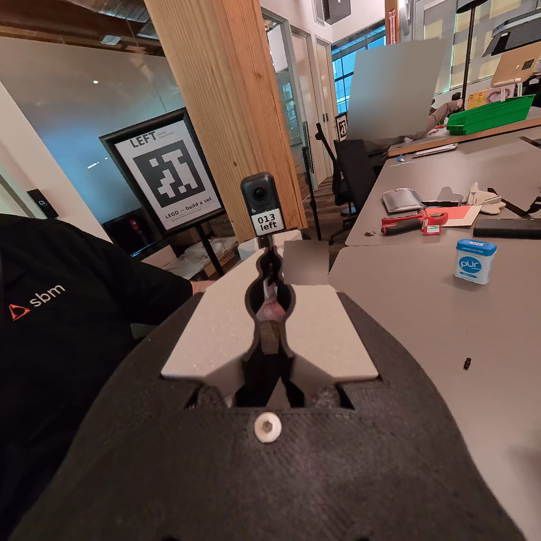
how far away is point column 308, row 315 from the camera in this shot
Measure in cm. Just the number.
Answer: 8.4
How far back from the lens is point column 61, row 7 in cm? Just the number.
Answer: 257.2
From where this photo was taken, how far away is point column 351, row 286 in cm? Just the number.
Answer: 50.5
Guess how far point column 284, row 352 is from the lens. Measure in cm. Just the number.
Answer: 7.2
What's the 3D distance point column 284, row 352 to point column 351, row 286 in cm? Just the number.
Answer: 46.8
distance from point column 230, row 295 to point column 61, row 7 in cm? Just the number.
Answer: 454.2
